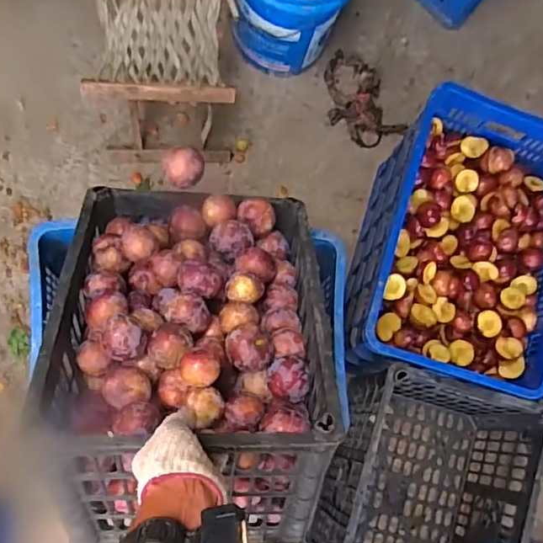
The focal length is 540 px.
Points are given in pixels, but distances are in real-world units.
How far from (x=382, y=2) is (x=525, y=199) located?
2.297 feet

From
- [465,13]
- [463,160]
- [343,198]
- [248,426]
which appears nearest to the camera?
[248,426]

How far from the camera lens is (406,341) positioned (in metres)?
1.060

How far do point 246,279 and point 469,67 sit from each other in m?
1.083

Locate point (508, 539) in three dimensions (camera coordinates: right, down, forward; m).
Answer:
(0.473, 0.533, 0.977)

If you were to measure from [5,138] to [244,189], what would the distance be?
1.786ft

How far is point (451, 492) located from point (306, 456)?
778 mm

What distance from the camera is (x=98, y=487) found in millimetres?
635

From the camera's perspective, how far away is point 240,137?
1.385 metres

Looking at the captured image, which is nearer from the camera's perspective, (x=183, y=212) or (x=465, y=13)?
(x=183, y=212)

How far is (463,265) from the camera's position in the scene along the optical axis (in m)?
1.156

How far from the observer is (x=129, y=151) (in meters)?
1.304

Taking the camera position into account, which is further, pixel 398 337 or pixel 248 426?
pixel 398 337

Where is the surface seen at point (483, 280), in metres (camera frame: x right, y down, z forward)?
(0.439, 0.031, 1.129)

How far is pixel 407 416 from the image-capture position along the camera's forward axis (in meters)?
1.236

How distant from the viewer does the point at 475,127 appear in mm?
1208

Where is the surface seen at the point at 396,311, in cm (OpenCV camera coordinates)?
(25.3, 9.1, 108.8)

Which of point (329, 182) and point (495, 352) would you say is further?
point (329, 182)

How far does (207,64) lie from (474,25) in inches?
33.73

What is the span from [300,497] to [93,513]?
279 millimetres

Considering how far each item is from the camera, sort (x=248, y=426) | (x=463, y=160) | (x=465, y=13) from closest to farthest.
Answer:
(x=248, y=426)
(x=463, y=160)
(x=465, y=13)

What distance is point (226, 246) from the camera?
0.860m

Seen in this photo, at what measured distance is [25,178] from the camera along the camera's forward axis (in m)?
1.272
